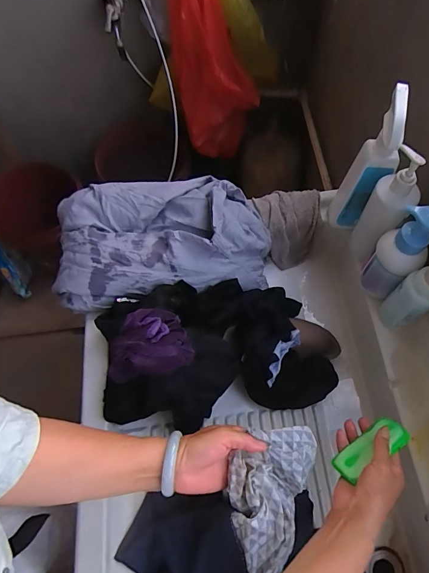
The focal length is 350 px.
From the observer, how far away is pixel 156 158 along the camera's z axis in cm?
165.2

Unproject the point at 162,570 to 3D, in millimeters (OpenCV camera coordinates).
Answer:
(-63, 375, 469)

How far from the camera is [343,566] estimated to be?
0.321 m

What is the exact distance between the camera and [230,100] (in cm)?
102.5

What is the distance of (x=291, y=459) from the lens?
417 millimetres

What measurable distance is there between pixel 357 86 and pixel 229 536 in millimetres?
953

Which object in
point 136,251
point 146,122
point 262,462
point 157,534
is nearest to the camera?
point 262,462

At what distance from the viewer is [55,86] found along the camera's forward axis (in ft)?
4.563

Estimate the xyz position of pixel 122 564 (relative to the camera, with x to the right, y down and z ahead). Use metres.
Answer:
(-0.120, 0.382, 0.496)

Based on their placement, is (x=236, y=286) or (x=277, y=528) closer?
(x=277, y=528)

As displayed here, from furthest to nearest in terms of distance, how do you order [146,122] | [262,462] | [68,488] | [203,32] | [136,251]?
[146,122] → [203,32] → [136,251] → [262,462] → [68,488]

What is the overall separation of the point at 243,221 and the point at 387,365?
0.355 metres

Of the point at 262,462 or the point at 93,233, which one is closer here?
the point at 262,462

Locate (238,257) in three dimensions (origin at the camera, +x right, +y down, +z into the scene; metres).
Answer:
(0.050, -0.048, 0.623)

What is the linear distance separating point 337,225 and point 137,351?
0.428 m

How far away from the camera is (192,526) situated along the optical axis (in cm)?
46.3

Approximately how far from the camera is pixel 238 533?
408 millimetres

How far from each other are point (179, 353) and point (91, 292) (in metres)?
0.194

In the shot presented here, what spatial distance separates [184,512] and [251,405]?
190 millimetres

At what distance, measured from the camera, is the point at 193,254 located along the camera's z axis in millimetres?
612

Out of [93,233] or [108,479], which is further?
[93,233]

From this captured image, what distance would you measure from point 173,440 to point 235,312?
0.230 m

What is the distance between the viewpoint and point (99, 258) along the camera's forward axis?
1.948 feet
